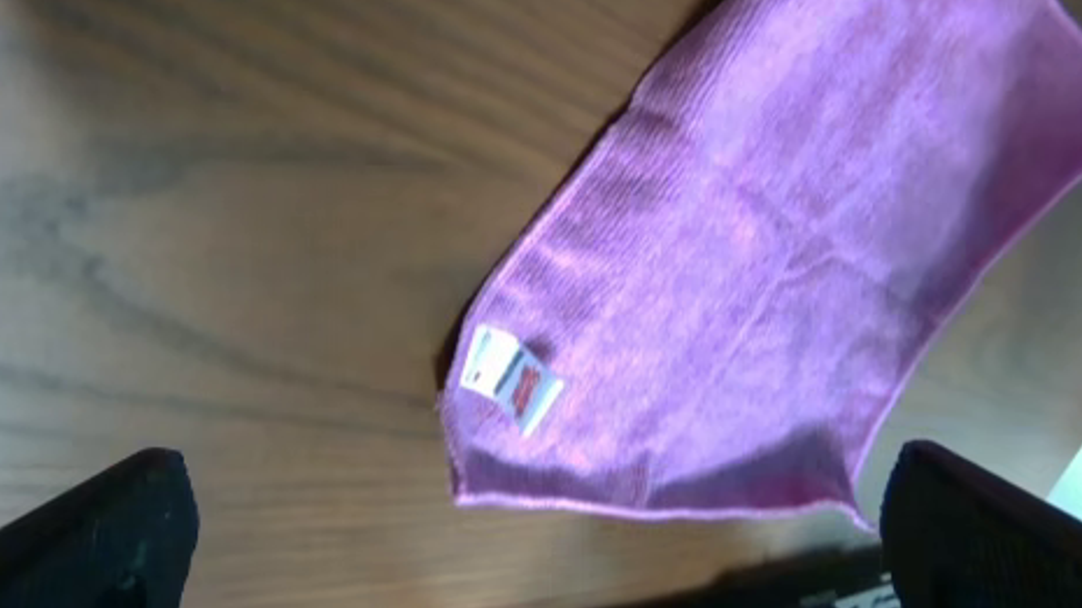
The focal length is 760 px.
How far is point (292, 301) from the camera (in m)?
0.199
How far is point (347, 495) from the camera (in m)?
0.242
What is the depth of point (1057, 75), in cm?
37.0
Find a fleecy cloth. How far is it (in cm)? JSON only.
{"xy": [848, 140], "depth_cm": 30.5}
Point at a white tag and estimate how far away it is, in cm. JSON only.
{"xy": [506, 373], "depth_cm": 25.3}
